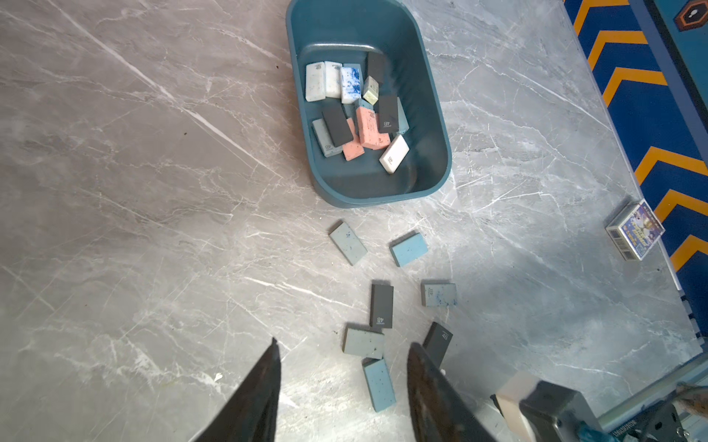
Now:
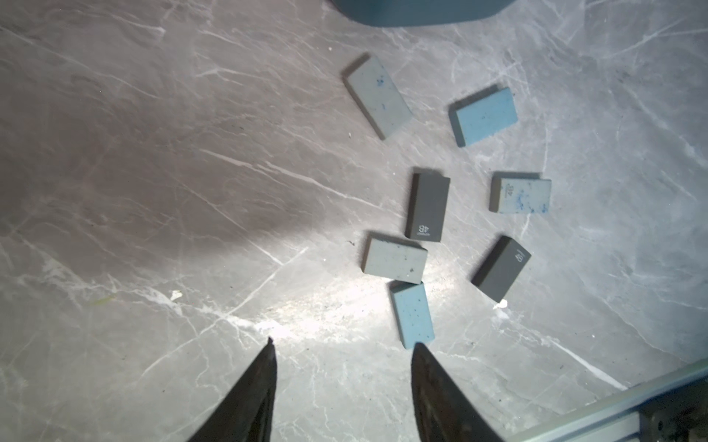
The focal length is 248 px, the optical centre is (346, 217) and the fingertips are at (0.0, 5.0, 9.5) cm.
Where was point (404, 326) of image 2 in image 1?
[373, 393]
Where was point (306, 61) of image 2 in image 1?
[307, 225]
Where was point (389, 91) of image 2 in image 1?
[353, 240]
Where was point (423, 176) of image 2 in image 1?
[377, 286]
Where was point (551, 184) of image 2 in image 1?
[456, 286]
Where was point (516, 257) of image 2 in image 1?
[443, 336]
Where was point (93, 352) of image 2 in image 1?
[154, 426]
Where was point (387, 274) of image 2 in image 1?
[359, 353]
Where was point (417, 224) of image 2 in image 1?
[376, 317]
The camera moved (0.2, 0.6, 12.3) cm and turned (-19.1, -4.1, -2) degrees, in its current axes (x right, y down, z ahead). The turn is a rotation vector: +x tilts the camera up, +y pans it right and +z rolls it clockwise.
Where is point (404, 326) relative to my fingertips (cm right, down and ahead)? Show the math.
Same point in image 1: (373, 393)
Lens distortion: small, but non-square pixels can throw off triangulation
Estimated depth ≈ 18.5 cm
Right of the camera ≈ 4.3 cm
Down from the camera ≈ 7.6 cm
From the fingertips = (right, down, depth) - fingertips = (4.3, 7.6, 18.5) - (0.0, 5.0, 9.5) = (4.3, 2.6, 9.0) cm
Between the fingers? no
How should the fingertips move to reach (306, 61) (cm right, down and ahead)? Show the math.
Same point in image 1: (307, 225)
Lens distortion: small, but non-square pixels can throw off triangulation
Estimated depth ≈ 16.1 cm
Right of the camera ≈ -2.6 cm
Down from the camera ≈ -9.5 cm
From the fingertips = (right, down, depth) - fingertips = (-2.6, -9.5, 16.1) - (0.0, 5.0, 9.5) = (-2.6, -14.5, 6.6) cm
Between the fingers? no
